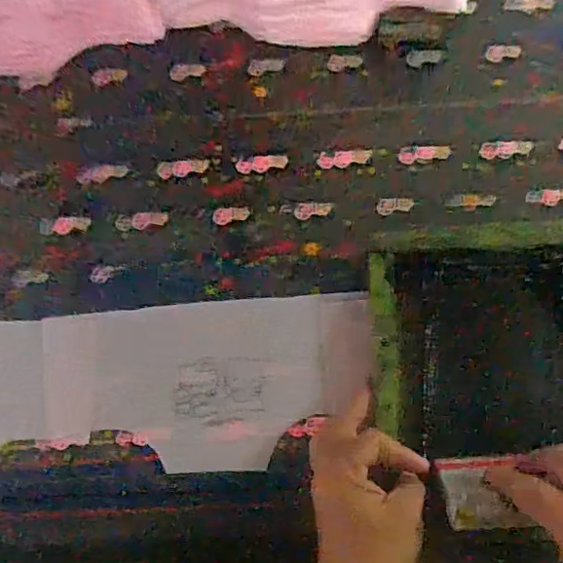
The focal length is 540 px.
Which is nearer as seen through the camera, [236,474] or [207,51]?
[236,474]

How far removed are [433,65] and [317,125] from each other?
131mm

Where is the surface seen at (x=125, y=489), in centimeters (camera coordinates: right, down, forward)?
(-13.9, 18.6, 47.1)

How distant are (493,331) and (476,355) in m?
0.025

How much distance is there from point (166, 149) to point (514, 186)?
1.094 ft

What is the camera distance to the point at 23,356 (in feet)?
1.767

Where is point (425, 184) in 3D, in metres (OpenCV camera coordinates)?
(0.139, -0.084, 0.544)

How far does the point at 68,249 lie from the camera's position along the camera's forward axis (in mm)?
566

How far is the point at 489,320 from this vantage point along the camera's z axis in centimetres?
46.3

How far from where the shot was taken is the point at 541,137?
0.546 meters

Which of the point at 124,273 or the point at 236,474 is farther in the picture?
the point at 124,273

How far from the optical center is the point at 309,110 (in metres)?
0.588

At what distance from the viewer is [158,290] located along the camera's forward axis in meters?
0.551

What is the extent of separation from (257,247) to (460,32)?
0.970 feet

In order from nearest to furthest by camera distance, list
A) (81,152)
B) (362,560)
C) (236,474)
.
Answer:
(362,560), (236,474), (81,152)

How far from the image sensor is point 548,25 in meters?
0.595

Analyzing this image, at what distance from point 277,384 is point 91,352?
186mm

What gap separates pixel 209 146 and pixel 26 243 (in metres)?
0.196

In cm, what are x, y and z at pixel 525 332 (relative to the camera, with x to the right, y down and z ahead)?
(21.1, 4.5, 45.4)

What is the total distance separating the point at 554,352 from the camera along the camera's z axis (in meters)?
0.441

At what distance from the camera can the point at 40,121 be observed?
2.042 feet

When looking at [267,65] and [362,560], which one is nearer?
[362,560]

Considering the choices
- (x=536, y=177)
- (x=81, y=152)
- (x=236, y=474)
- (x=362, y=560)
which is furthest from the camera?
(x=81, y=152)
